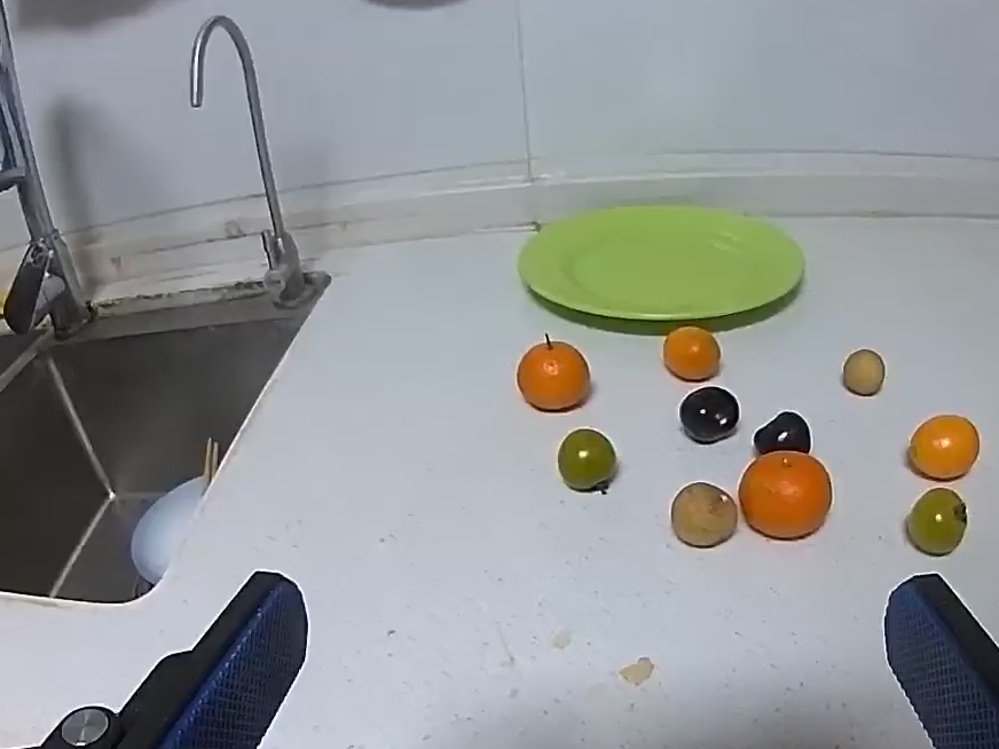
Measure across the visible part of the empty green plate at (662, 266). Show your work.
Actual span ≈ 21.6 cm
Edges: (519, 263), (803, 263)
Span in the image = 803 - 519 = 284 px
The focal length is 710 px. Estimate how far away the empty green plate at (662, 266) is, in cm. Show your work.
Depth = focal length * actual span / span in the image = 710 * 21.6 / 284 = 54.0 cm
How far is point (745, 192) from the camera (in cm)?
64.3
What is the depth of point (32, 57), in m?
0.507
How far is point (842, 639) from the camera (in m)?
0.253
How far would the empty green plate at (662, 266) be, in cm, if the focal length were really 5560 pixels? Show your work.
Depth = focal length * actual span / span in the image = 5560 * 21.6 / 284 = 422.9 cm
